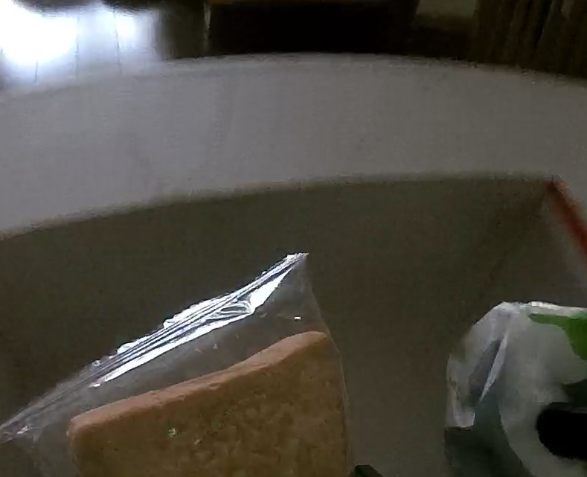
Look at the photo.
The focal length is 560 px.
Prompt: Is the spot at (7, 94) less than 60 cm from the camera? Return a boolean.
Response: True

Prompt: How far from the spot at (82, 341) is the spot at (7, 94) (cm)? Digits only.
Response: 28.1

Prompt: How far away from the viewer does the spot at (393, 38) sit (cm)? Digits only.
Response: 200.0

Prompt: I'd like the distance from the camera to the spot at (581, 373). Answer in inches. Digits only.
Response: 6.2

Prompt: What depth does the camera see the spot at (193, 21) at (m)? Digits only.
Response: 2.022

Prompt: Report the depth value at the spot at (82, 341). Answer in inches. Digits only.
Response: 10.1

